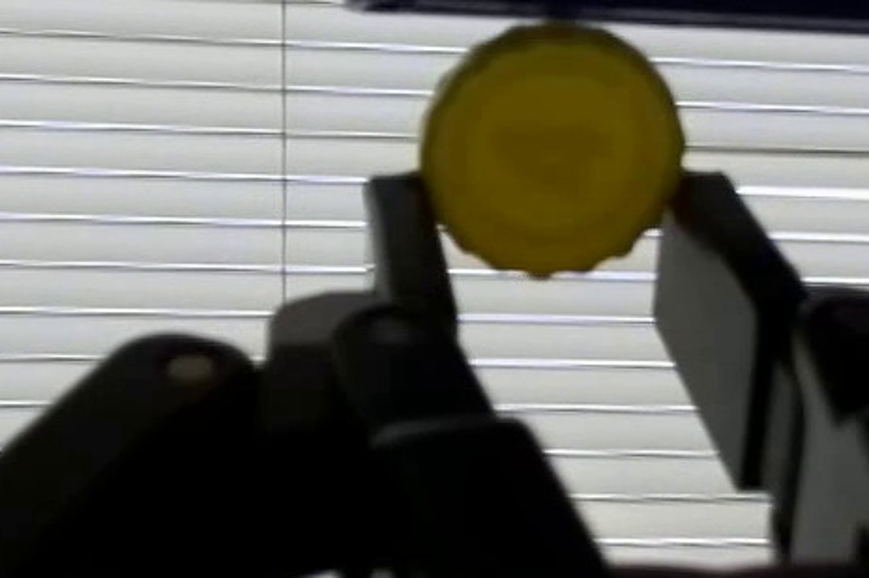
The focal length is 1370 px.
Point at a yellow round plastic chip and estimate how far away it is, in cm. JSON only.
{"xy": [555, 133], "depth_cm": 15.9}
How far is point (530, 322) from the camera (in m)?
0.645
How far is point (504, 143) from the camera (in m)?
0.159
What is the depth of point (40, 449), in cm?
10.6
